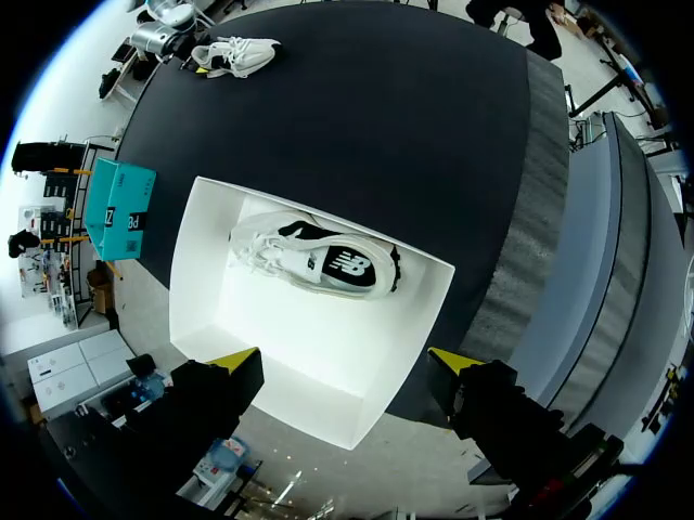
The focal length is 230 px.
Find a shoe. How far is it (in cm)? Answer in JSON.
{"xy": [283, 244], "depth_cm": 31.6}
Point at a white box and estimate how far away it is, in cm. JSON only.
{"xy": [338, 354], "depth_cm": 40.1}
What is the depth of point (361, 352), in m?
0.392
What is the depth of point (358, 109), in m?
0.356
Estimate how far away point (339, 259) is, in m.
0.343
